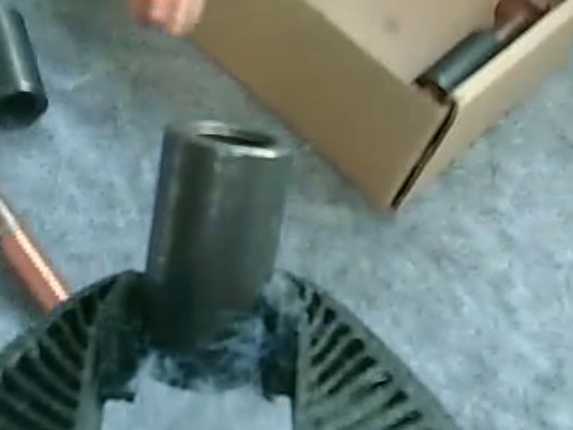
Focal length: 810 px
what is distance of the dark sleeve to the camera
[A] 162 millimetres [B] 417 millimetres [C] 101 millimetres [D] 260 millimetres
Answer: [C] 101 millimetres
What's the dark sleeve's width in mm?
Answer: 17 millimetres.
Quick question, how long is the dark sleeve?
[A] 29 millimetres [B] 63 millimetres [C] 137 millimetres [D] 300 millimetres
Answer: [A] 29 millimetres
